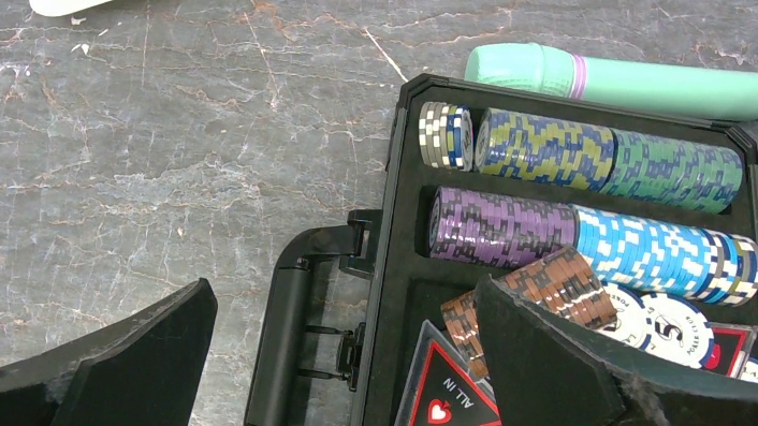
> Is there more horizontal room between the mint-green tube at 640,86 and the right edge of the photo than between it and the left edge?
no
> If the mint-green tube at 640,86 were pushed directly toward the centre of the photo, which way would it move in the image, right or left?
left
